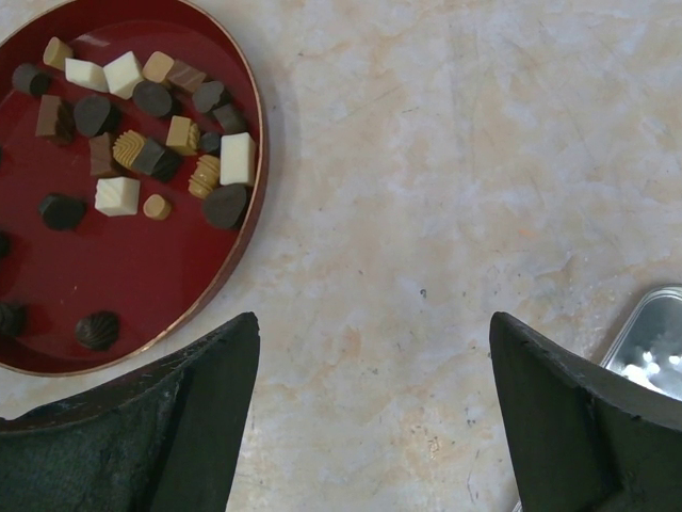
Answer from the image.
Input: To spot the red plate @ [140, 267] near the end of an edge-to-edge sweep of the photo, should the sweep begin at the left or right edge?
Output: Right.
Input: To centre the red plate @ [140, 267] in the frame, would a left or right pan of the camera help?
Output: Left.
